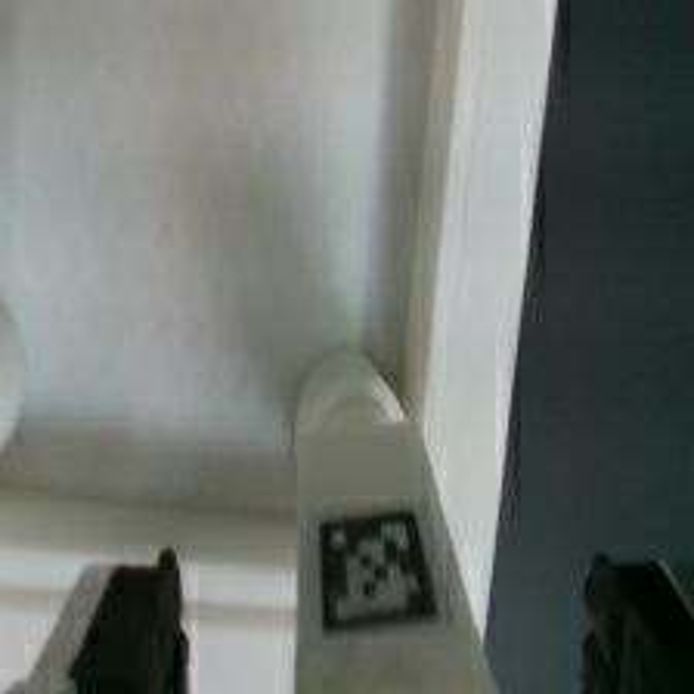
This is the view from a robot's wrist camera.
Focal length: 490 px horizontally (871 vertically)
1. What's the z-distance of the spot at pixel (x=230, y=645) from the camera?
1) 2.8 inches 2) 5.4 inches
2
2. Depth of the spot at pixel (x=429, y=97) from the viewer?
1) 12.4 inches 2) 48.7 inches 3) 6.3 inches 4) 24.6 inches
3
3. What's the spatial distance between the spot at pixel (x=391, y=398) and the spot at pixel (x=429, y=97)?
1) 4.5 inches 2) 8.6 inches 3) 2.3 inches 4) 1.2 inches
3
4. The spot at pixel (x=391, y=398) closer than 9.7 inches to the lens?
1) Yes 2) No
1
